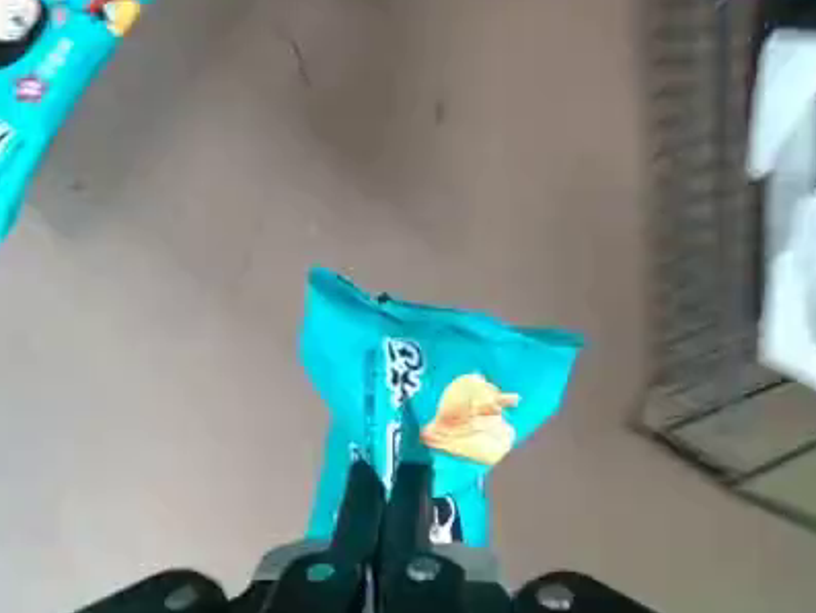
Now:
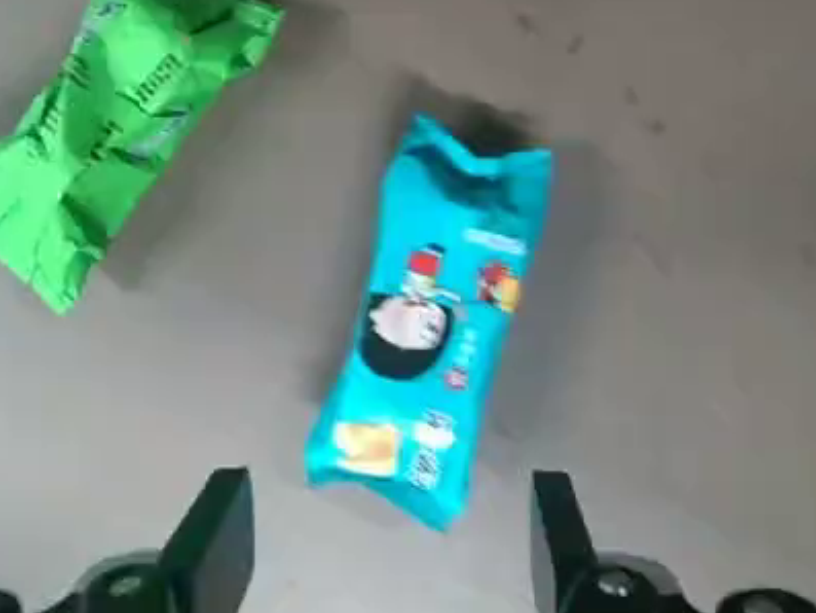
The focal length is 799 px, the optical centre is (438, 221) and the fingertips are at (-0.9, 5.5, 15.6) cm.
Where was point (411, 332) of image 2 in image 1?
out of view
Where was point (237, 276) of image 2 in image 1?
out of view
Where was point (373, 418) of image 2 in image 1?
out of view
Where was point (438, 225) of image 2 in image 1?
out of view
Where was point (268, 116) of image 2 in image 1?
out of view
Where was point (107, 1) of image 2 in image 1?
out of view
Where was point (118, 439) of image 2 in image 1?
out of view
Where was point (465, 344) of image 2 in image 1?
[54, 53]
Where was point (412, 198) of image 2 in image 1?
out of view
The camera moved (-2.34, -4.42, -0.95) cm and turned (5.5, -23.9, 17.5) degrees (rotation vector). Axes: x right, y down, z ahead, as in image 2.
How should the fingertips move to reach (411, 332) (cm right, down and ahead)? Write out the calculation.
Same point in image 1: out of view, so can't triangulate
Depth ≈ 25.4 cm
Right of the camera = (x - centre x) * depth / focal length = (411 - 438) * 25.4 / 799 = -0.9 cm
Down from the camera = (y - centre y) * depth / focal length = (332 - 221) * 25.4 / 799 = 3.5 cm
Offset = (right, down, depth) - fingertips = (-0.9, 3.5, 25.4) - (-0.9, 5.5, 15.6) = (0.0, -2.0, 9.8) cm
Is that point where the fingertips would close? no
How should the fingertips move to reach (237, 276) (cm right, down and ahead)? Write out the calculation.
Same point in image 1: out of view, so can't triangulate
Depth ≈ 28.4 cm
Right of the camera = (x - centre x) * depth / focal length = (237 - 438) * 28.4 / 799 = -7.1 cm
Down from the camera = (y - centre y) * depth / focal length = (276 - 221) * 28.4 / 799 = 2.0 cm
Offset = (right, down, depth) - fingertips = (-7.1, 2.0, 28.4) - (-0.9, 5.5, 15.6) = (-6.2, -3.5, 12.8) cm
Is that point where the fingertips would close? no
